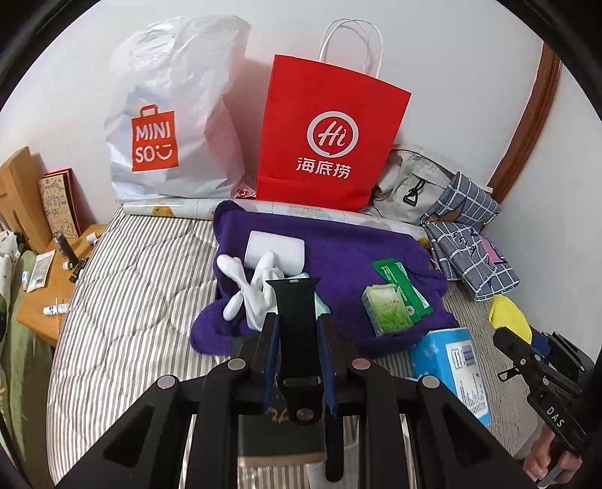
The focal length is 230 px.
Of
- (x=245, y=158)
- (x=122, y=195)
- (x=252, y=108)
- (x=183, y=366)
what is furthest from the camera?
(x=245, y=158)

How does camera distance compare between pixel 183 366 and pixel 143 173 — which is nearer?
pixel 183 366

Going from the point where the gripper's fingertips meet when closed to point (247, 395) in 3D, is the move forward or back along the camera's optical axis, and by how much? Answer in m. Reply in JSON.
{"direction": "back", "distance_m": 0.066}

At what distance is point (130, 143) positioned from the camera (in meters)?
0.256

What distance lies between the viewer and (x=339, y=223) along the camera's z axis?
0.378m

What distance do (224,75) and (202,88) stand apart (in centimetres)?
3.4

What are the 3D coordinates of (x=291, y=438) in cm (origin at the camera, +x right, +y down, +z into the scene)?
(-0.5, 14.4, 14.7)

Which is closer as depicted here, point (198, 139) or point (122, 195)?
point (198, 139)

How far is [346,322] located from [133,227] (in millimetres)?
378

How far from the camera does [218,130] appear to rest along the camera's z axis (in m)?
0.288

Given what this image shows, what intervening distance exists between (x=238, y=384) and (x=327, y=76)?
37.3 centimetres

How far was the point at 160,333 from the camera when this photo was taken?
0.779ft

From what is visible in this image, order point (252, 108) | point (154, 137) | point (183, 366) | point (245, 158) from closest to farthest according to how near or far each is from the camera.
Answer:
point (183, 366)
point (154, 137)
point (252, 108)
point (245, 158)

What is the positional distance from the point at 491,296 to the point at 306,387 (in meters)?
0.510

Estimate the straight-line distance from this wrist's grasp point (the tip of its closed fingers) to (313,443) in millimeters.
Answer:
117

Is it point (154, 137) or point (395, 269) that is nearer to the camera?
point (154, 137)

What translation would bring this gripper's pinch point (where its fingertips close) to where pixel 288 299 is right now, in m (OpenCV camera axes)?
(-0.005, -0.014, -0.003)

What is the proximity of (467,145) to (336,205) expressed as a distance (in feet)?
1.443

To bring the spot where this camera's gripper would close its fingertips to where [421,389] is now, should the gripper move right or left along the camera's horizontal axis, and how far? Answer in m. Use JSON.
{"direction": "right", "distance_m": 0.041}

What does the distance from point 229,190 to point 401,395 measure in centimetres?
39.1

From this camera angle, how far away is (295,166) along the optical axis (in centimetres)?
37.9

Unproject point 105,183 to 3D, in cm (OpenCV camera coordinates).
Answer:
(-51.2, -20.8, 43.4)

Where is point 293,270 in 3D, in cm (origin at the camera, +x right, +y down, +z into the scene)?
(-0.5, 1.2, 31.2)

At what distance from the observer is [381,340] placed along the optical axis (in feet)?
0.835

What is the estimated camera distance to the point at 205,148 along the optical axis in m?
0.287

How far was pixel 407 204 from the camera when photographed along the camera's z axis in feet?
1.444

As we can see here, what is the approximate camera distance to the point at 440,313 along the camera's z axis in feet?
1.004
